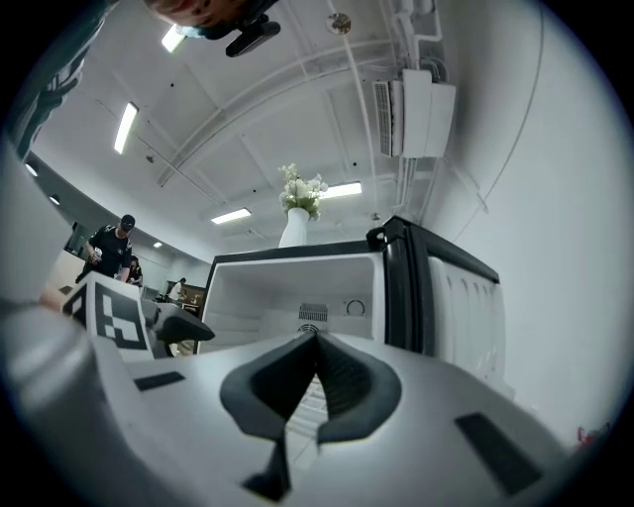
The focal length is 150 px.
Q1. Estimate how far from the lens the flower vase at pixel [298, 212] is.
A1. roughly 51.2 cm

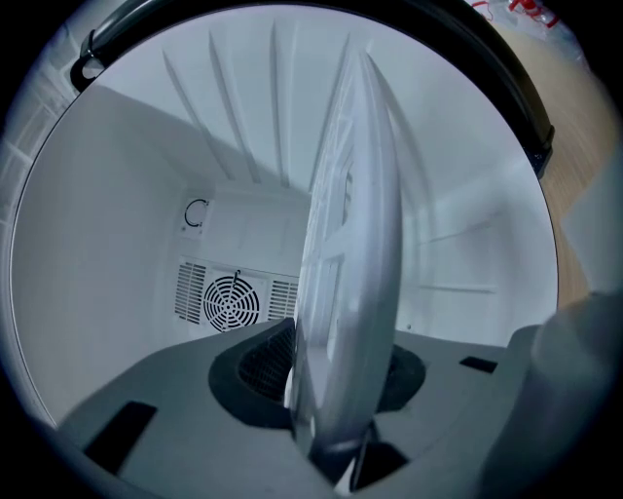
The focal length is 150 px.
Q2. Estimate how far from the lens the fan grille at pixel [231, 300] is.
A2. roughly 17.5 cm

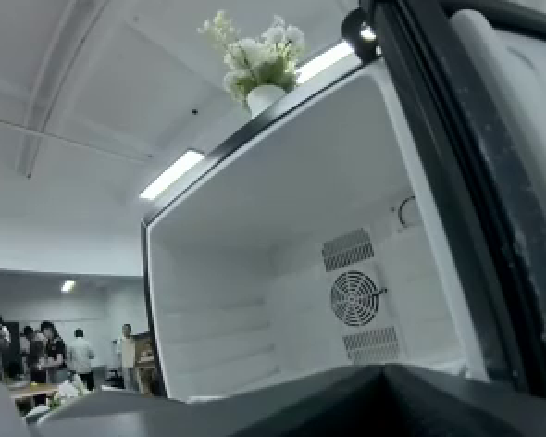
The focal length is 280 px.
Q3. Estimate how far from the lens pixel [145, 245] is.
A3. roughly 41.6 cm

